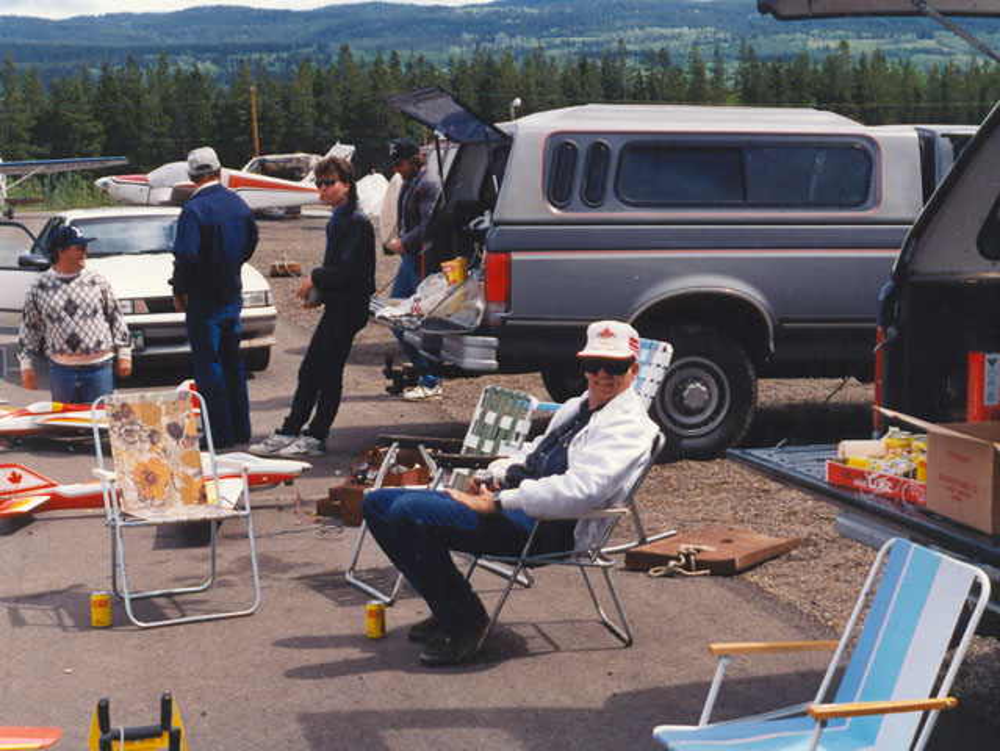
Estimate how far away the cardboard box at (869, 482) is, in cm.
460.5
